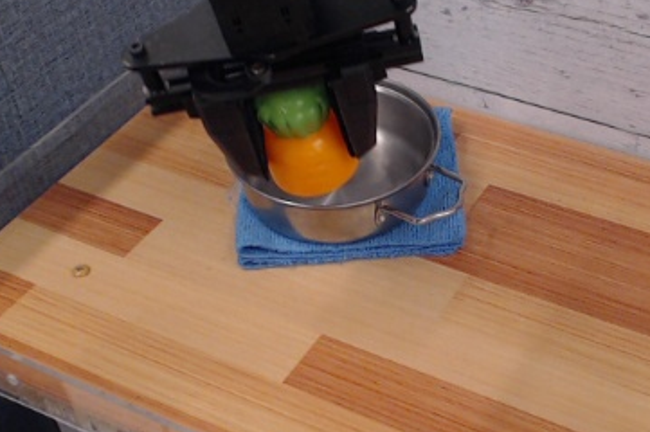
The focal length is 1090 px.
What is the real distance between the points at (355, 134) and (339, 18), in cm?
5.1
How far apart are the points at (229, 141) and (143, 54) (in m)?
0.044
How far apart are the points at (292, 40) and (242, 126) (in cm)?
4.3
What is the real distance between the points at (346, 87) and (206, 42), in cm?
5.1
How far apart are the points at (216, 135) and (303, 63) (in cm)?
4.2
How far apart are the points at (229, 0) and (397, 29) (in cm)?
6.4
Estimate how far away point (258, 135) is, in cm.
43.1
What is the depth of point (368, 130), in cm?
41.5
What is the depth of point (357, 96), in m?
0.397
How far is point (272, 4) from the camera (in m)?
0.357
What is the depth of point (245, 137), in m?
0.405
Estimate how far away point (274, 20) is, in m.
0.363
